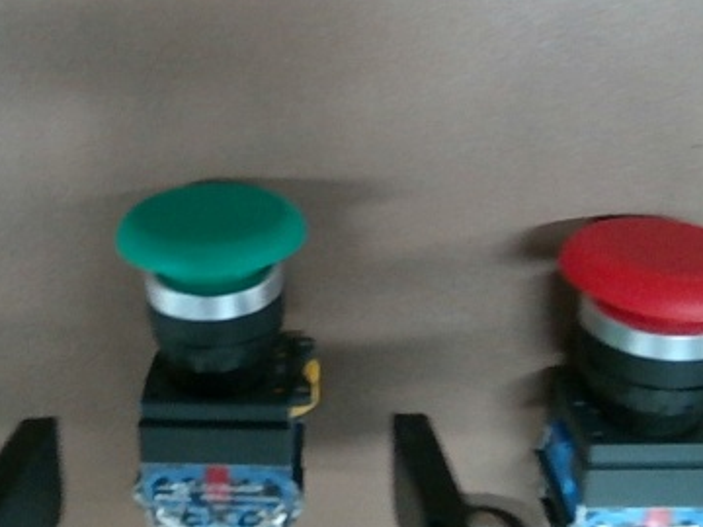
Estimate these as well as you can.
### Camera view: the red-capped button at (661, 342) left or right of the gripper? Format: JSON
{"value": "right"}

### What's the gripper-frame vertical offset between the gripper's line and the green-capped button at (211, 352), in millimeters? Format: JSON Positive means up.
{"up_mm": 23}

### Vertical misalignment, gripper frame, to the red-capped button at (661, 342): how much and which way, in millimeters? Format: JSON Count up as positive.
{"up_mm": 28}

